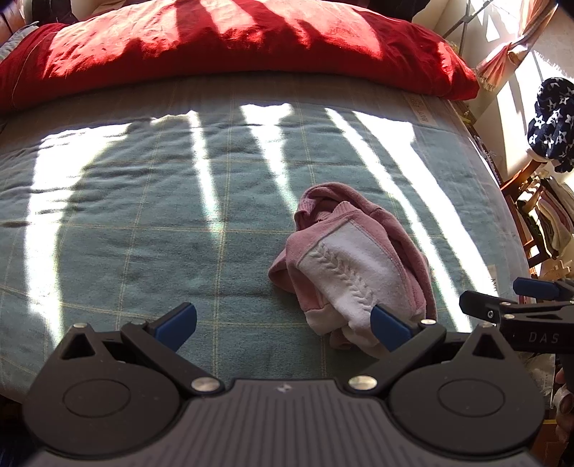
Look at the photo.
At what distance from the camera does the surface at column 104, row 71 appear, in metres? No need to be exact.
0.49 metres
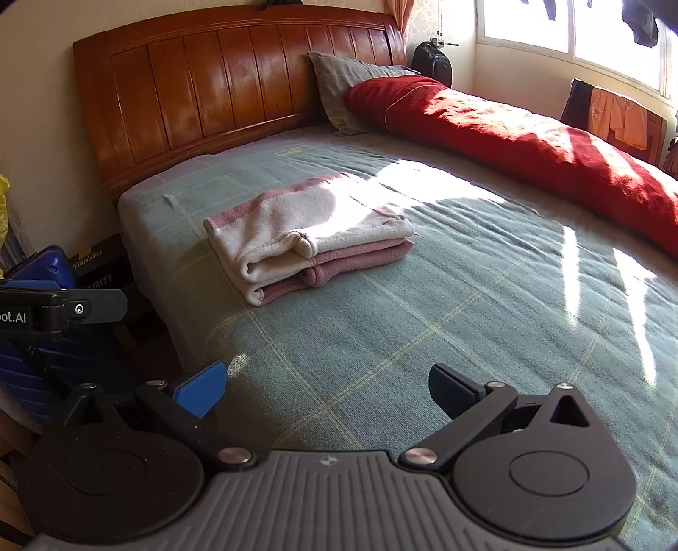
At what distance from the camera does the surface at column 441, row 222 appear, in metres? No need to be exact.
0.50 metres
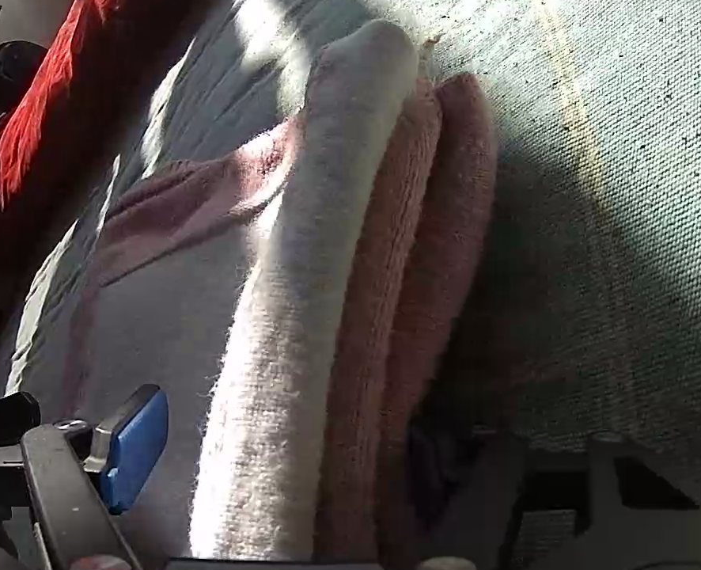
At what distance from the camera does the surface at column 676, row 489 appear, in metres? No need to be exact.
0.07 metres
